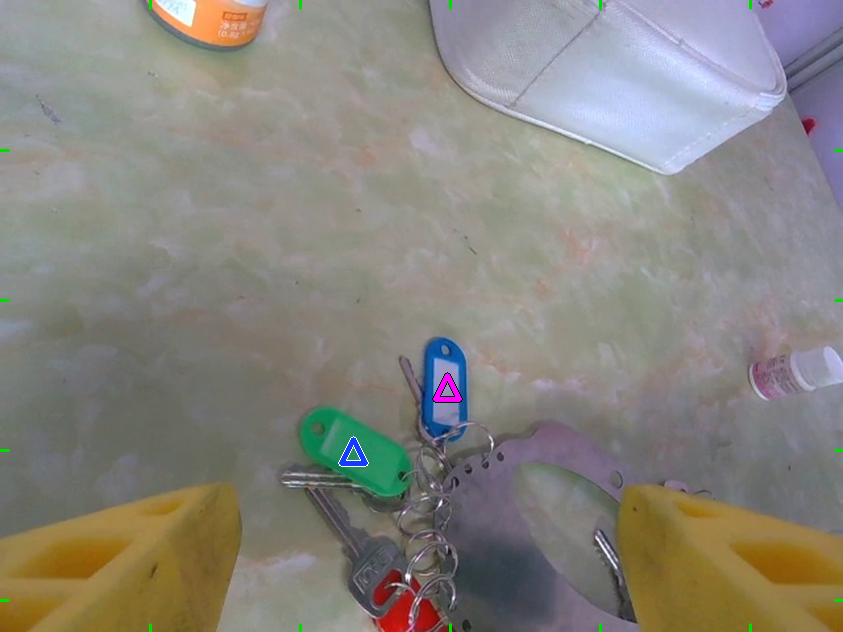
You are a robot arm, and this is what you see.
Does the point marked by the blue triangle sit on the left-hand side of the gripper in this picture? Yes
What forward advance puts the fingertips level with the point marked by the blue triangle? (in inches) 3.2
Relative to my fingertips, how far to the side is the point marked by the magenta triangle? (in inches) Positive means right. 0.3
